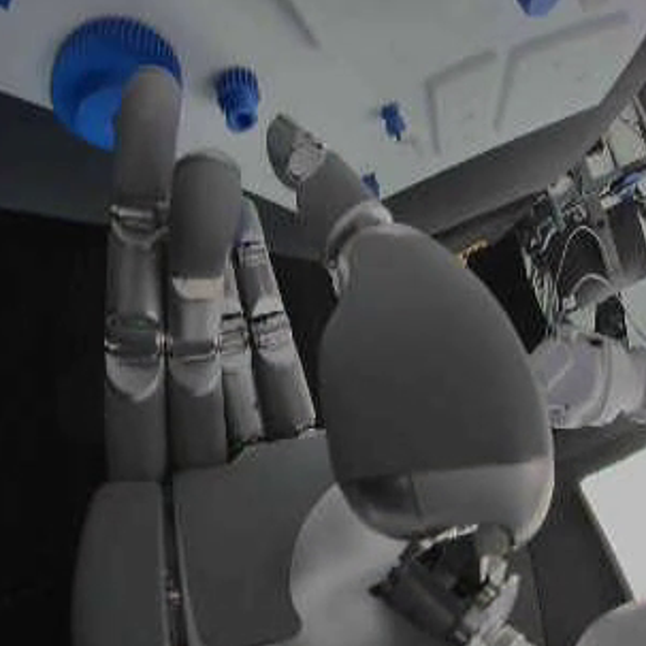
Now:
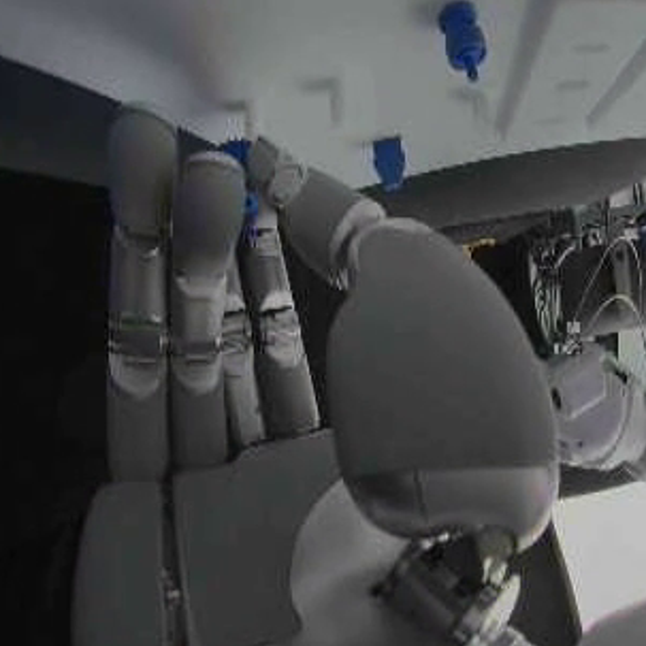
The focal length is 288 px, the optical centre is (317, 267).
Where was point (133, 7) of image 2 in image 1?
[233, 134]
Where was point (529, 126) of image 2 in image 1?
[455, 146]
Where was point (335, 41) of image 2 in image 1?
[329, 136]
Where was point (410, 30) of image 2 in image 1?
[365, 122]
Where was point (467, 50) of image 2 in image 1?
[393, 129]
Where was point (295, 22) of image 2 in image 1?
[309, 132]
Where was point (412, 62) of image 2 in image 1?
[370, 135]
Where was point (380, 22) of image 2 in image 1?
[350, 123]
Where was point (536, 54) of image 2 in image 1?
[436, 113]
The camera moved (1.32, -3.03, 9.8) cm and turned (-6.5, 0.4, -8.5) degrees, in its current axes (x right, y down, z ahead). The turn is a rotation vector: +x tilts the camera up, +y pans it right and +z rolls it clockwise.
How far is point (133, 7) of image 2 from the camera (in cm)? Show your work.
In image 1: (233, 134)
Lens distortion: too large to triangulate
Depth ≈ 6.3 cm
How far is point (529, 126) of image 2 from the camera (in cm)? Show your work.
In image 1: (455, 146)
Lens distortion: too large to triangulate
Depth ≈ 14.5 cm
